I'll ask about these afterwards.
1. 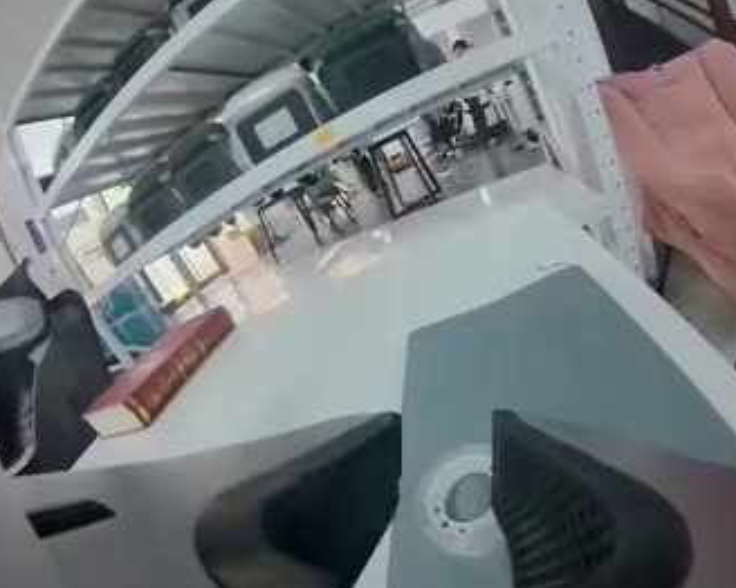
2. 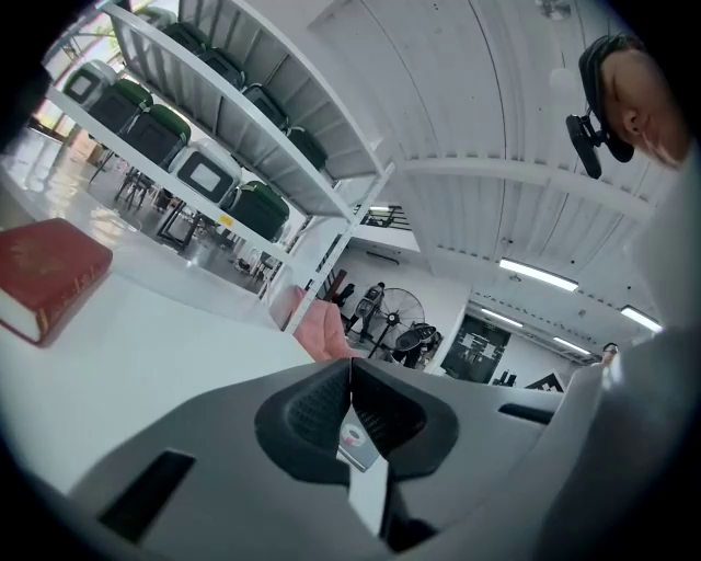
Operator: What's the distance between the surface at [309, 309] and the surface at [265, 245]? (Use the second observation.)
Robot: Just about 0.96m.
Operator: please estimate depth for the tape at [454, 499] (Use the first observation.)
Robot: The camera is 0.15m from the tape at [454, 499].
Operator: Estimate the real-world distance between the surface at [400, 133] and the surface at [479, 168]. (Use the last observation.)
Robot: Just about 1.05m.
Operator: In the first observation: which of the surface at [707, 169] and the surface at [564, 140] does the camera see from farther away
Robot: I think the surface at [564, 140].
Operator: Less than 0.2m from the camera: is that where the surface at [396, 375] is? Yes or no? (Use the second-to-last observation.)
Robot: no
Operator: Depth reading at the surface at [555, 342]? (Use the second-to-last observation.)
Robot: Around 0.20m.
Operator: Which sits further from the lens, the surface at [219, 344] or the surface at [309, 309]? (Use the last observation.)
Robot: It's the surface at [309, 309].
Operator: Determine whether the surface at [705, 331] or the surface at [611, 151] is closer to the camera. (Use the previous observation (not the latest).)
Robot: The surface at [611, 151] sits closer.
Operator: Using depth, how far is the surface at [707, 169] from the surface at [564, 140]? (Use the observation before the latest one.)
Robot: About 0.61m, straight-line.
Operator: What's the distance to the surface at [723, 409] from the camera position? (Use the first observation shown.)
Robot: 0.10m or so.
